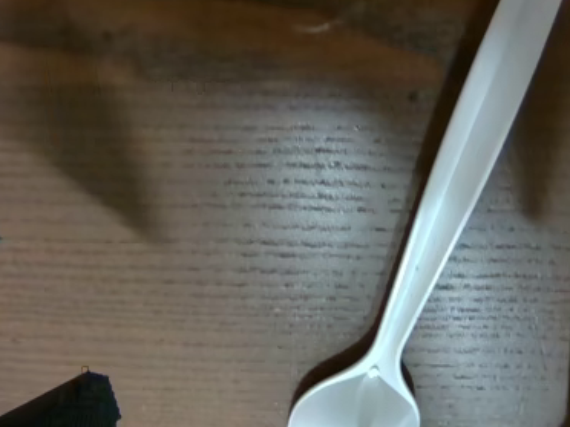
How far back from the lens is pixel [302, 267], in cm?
12 cm
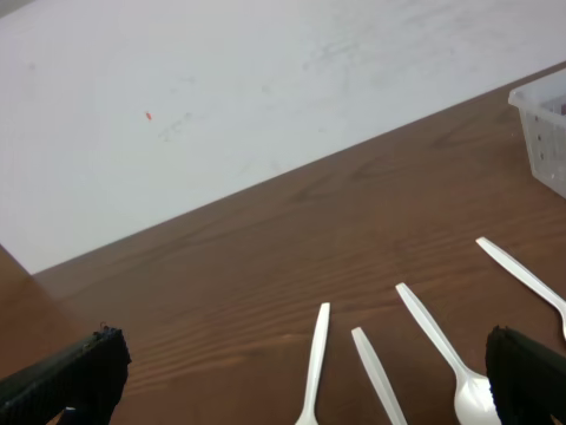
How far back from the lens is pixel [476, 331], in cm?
26 cm
